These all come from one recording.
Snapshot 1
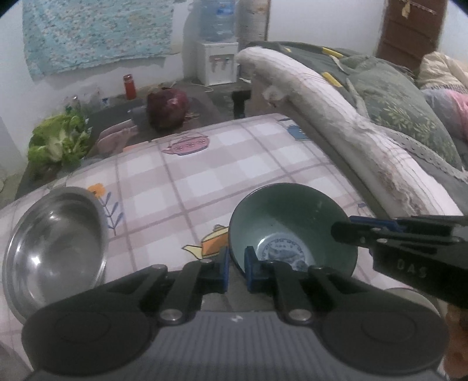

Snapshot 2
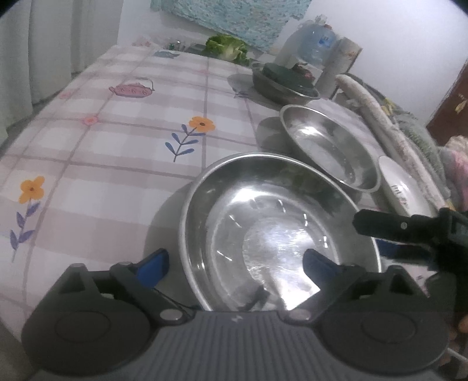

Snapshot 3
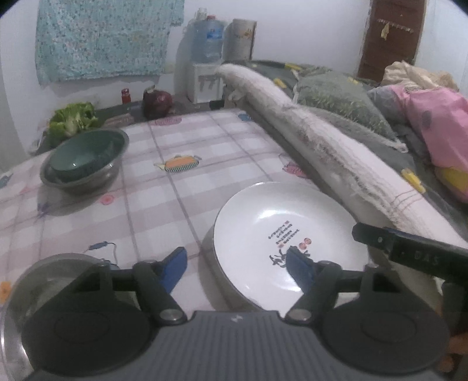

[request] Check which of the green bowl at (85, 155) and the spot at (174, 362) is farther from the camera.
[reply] the green bowl at (85, 155)
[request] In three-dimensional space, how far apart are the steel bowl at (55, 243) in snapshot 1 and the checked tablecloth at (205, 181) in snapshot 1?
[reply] Looks like 8.2 inches.
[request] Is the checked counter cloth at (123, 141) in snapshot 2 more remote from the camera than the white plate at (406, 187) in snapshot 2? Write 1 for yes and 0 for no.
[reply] 0
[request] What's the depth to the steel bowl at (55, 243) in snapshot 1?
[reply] Around 7.5 inches.
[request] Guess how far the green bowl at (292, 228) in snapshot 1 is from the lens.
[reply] The depth is 7.7 inches.
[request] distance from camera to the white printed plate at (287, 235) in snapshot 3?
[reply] I'd estimate 10.5 inches.
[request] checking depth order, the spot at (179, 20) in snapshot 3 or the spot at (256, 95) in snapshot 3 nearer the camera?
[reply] The nearer one is the spot at (256, 95) in snapshot 3.
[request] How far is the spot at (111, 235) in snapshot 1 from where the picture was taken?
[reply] Estimated at 8.8 inches.
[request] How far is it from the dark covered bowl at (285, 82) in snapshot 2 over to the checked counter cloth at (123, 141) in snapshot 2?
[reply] I'd say 11.9 inches.
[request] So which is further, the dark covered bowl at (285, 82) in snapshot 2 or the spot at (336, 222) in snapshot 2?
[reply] The dark covered bowl at (285, 82) in snapshot 2.
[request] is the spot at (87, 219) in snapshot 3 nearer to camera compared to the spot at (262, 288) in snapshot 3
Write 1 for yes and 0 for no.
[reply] 0
